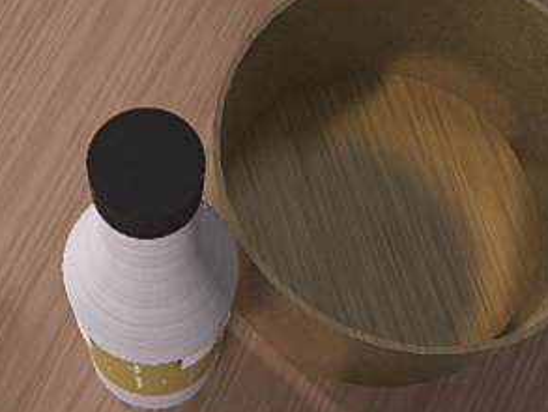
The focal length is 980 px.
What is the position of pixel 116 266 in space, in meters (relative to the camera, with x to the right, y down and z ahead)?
(-0.046, 0.018, 0.287)

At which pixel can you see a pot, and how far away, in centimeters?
(410, 154), 50.3 centimeters

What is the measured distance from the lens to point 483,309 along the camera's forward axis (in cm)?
48.0

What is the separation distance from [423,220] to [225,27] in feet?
0.473

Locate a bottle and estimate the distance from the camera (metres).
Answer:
(150,261), 0.273 metres

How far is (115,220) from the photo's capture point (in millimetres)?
246

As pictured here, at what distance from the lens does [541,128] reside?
0.479m

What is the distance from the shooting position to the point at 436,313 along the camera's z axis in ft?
1.564

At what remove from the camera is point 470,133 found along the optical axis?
51.0cm

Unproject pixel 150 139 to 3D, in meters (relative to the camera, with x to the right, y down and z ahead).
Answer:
(-0.031, -0.017, 0.246)

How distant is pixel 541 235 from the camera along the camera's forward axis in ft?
1.615

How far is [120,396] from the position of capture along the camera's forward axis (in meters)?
0.440

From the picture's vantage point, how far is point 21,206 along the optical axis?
18.76 inches
